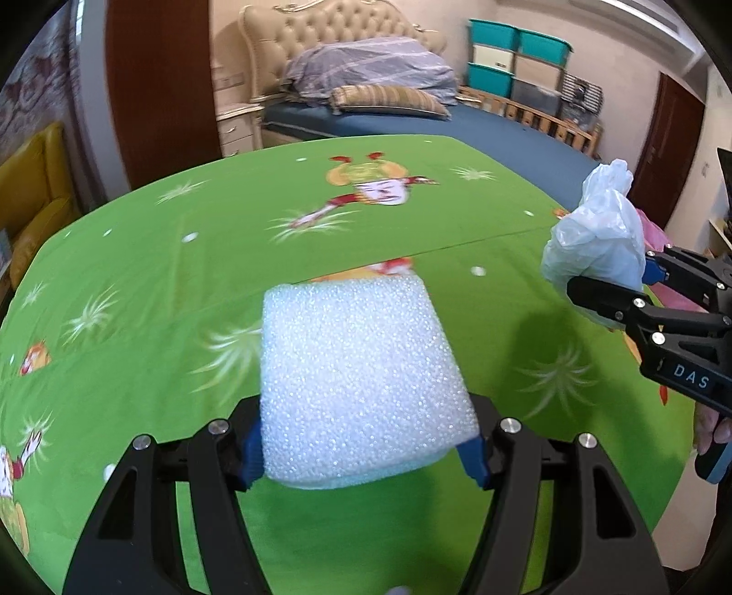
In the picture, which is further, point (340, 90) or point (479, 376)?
point (340, 90)

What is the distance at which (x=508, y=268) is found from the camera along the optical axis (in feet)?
0.64

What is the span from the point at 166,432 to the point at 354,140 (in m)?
0.43

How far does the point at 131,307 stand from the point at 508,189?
406 millimetres

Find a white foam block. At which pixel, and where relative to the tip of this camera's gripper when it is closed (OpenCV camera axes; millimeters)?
(357, 380), offset (-2, -11, -50)

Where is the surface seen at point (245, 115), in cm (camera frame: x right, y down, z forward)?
(-64.9, -100.2, 118.1)

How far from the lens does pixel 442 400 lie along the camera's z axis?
0.08m

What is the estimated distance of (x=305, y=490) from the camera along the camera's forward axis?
0.10 m

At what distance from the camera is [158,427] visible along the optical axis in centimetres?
10.4

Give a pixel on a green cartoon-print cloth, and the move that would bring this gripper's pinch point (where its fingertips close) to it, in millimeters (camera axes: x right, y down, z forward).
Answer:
(137,283), offset (-179, -48, 37)

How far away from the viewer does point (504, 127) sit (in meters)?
1.29

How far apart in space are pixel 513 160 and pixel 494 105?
8.246ft

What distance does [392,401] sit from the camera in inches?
3.06

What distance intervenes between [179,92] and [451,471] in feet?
2.60

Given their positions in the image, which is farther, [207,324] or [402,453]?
[207,324]

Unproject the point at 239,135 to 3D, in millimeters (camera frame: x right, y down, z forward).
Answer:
(-687, -895, 1230)

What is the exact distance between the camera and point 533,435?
66 mm

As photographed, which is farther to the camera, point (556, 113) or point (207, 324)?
point (556, 113)

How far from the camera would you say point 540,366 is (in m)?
0.14
